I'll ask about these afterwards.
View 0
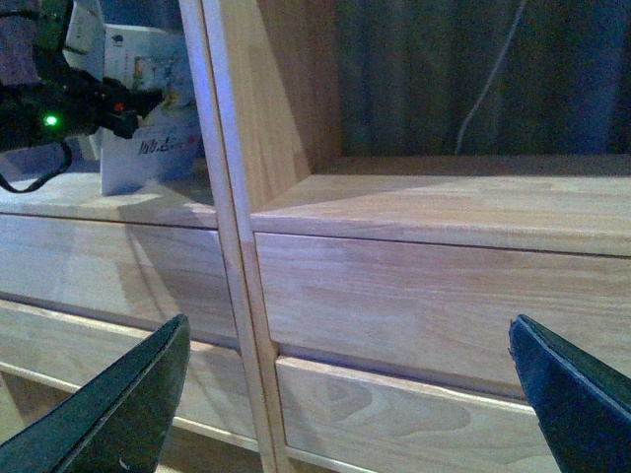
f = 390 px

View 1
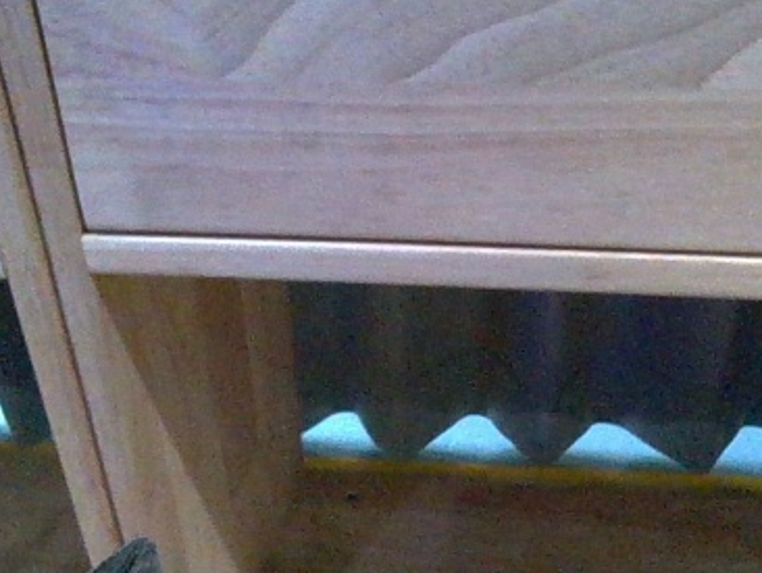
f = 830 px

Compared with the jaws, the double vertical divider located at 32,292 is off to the left.
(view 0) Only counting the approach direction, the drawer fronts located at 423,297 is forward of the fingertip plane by 200 millimeters.
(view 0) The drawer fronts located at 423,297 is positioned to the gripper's right.
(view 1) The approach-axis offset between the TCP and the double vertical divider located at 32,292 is 265 millimeters.
